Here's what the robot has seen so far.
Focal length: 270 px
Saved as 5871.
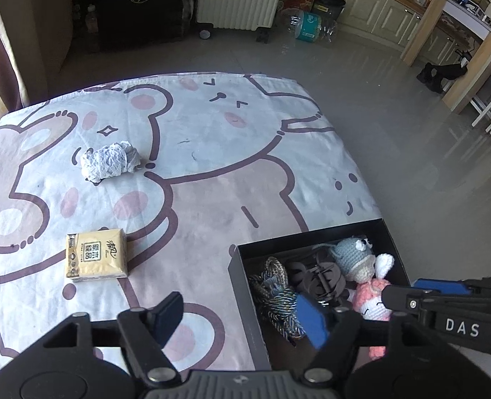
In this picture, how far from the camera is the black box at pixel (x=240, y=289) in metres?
0.254 meters.
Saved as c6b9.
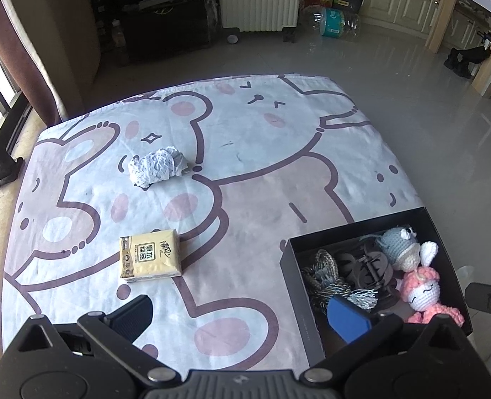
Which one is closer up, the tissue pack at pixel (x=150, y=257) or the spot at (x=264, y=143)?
The tissue pack at pixel (x=150, y=257).
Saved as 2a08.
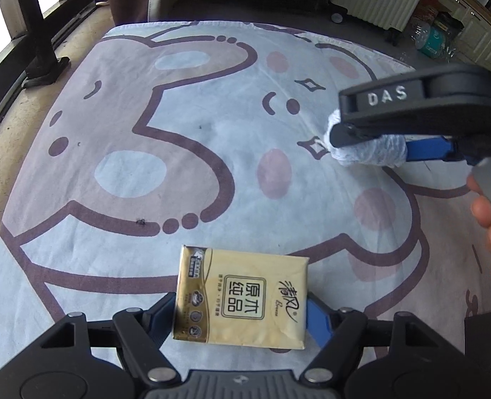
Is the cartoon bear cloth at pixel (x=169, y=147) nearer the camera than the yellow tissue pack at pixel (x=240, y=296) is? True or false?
False.
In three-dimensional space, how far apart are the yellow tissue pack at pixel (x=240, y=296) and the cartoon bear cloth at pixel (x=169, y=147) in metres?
0.146 meters.
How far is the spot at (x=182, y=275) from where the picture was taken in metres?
0.130 meters.
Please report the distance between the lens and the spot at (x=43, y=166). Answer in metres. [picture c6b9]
0.422 meters.
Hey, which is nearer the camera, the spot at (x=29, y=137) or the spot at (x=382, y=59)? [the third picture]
The spot at (x=29, y=137).
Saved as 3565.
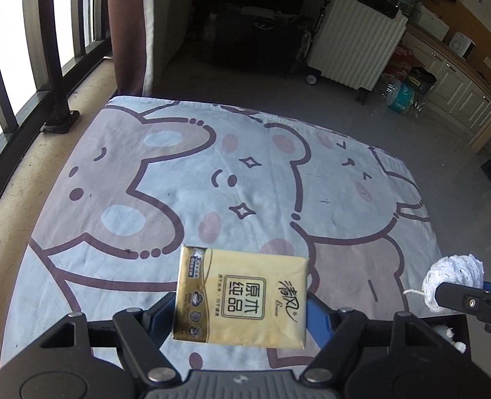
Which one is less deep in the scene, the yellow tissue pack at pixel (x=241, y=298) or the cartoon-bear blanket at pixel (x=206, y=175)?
The yellow tissue pack.
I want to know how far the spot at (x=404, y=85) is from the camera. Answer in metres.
1.158 meters.
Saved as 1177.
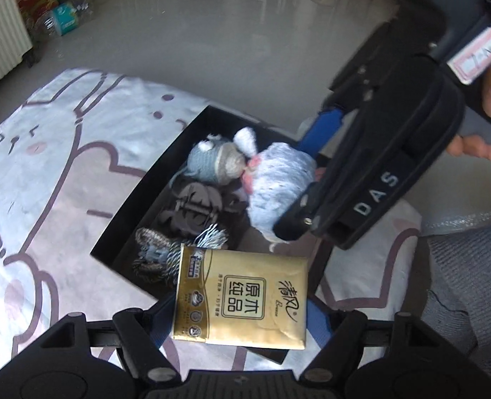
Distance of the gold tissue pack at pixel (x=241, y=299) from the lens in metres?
0.126 meters.
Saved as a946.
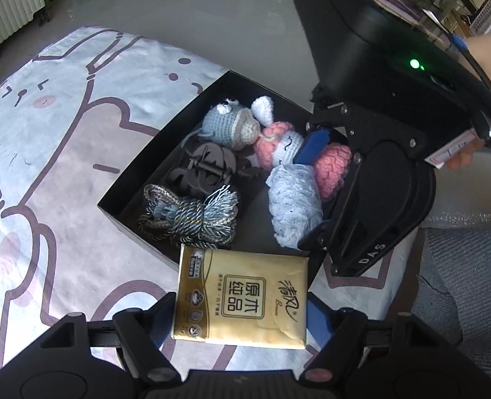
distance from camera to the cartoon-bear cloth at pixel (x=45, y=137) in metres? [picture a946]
0.278 meters.
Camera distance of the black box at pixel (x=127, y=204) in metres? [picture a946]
0.232 meters.
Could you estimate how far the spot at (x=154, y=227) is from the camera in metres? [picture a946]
0.225 meters.
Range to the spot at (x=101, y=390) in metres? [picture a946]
0.044 meters.
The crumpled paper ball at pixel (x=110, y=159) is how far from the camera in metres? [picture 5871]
0.320 meters.
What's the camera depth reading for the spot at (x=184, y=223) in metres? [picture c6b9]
0.342 meters.
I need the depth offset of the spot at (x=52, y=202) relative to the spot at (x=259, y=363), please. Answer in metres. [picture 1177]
0.060 meters.
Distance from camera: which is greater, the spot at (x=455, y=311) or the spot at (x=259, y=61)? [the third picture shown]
The spot at (x=259, y=61).
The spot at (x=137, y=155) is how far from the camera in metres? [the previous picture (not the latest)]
0.320 meters.
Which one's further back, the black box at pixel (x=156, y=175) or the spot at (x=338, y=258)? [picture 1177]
The spot at (x=338, y=258).
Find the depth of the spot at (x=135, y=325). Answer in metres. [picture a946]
0.080 meters.
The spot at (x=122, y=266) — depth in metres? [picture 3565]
0.290 meters.
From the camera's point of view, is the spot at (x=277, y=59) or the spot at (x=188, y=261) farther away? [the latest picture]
The spot at (x=277, y=59).
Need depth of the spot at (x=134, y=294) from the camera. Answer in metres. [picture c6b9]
0.288 meters.
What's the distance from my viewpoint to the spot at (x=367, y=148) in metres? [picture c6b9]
0.438 meters.
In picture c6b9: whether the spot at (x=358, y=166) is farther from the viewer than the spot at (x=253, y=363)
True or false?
True.
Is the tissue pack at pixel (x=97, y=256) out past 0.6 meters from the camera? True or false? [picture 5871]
False.
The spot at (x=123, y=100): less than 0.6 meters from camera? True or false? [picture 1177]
True.
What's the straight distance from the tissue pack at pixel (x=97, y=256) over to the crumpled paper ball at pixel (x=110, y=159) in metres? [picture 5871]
0.135 meters.
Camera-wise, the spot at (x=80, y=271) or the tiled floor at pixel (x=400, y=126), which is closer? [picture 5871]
The spot at (x=80, y=271).
